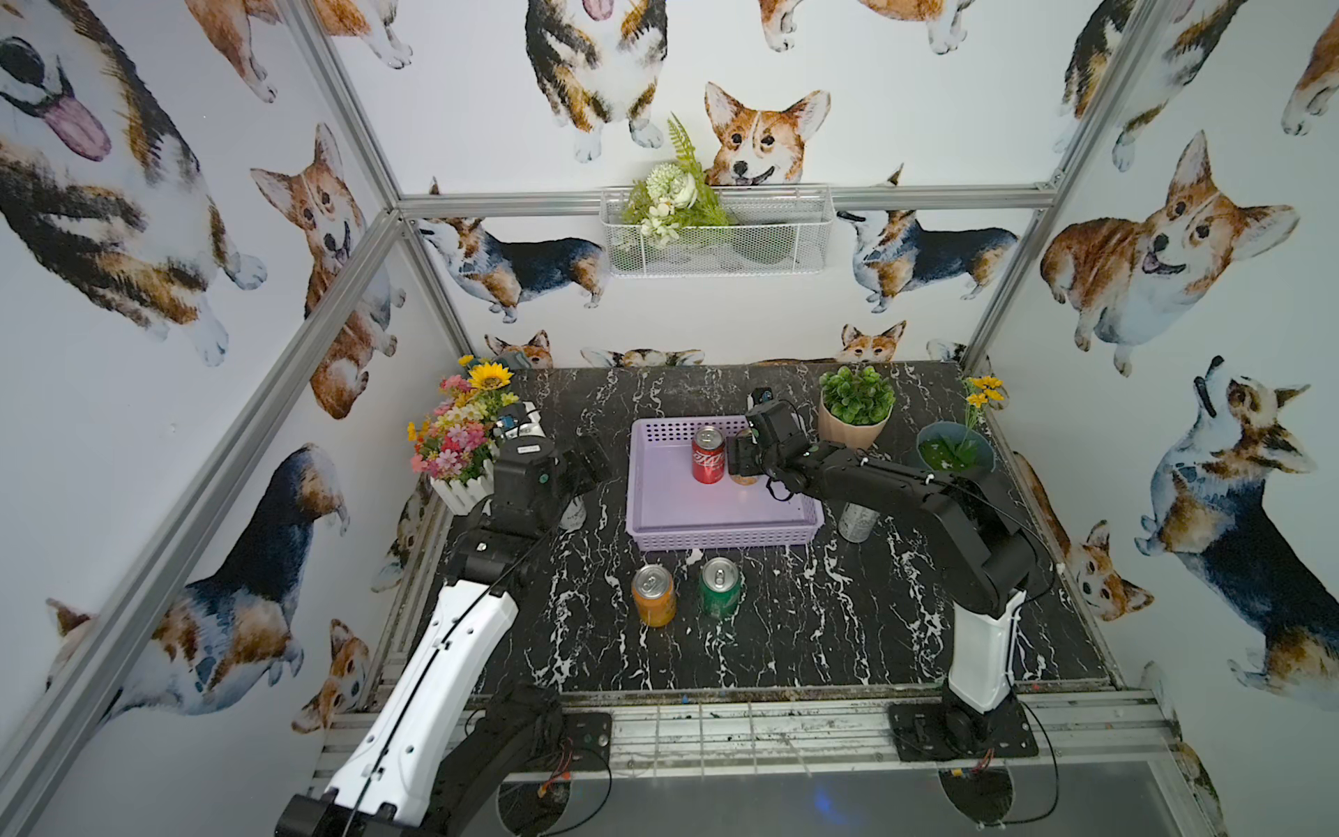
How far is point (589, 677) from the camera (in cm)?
81.2
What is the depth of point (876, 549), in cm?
94.7
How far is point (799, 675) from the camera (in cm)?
81.2
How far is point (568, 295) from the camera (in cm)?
111.6
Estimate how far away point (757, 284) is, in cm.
111.7
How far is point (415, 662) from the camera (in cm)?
44.9
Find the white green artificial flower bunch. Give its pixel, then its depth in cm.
(657, 219), 81.1 cm
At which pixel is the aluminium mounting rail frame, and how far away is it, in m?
(1120, 732), 0.769 m
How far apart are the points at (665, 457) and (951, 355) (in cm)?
75.1
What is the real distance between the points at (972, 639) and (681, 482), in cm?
57.8
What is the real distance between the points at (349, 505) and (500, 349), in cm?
52.0
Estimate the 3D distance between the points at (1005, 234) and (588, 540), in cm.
100.2
